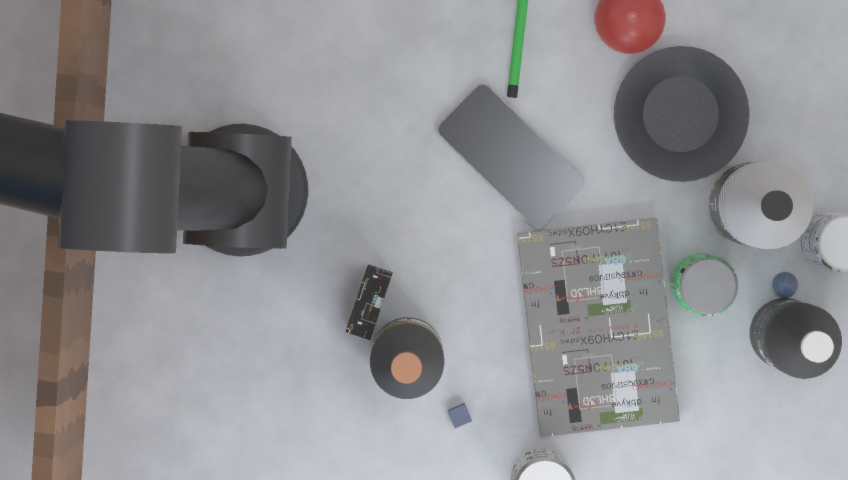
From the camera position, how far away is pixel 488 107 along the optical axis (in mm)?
3546

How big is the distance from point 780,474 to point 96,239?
36.40 inches

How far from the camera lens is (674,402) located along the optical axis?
11.595 ft

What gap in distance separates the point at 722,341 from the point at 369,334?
386 mm

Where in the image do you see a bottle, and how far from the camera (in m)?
(796, 337), 3.319 m

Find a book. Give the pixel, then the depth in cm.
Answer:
(598,327), 353.3 cm

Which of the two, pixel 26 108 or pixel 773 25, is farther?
pixel 26 108

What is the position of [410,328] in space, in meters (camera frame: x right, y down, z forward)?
(-0.014, 0.090, 3.364)

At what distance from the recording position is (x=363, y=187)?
355.6 centimetres

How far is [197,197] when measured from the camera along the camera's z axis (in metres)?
3.147

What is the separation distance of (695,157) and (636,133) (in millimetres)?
68

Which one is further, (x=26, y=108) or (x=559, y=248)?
(x=26, y=108)

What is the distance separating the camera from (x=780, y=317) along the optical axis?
11.043ft

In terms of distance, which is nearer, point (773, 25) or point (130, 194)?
point (130, 194)

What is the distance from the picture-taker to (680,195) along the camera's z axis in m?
3.556

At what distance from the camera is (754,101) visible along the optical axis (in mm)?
3554

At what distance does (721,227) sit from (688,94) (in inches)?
7.03

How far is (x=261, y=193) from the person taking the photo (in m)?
3.386

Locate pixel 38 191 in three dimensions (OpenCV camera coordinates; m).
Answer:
(-0.352, -0.044, 3.030)
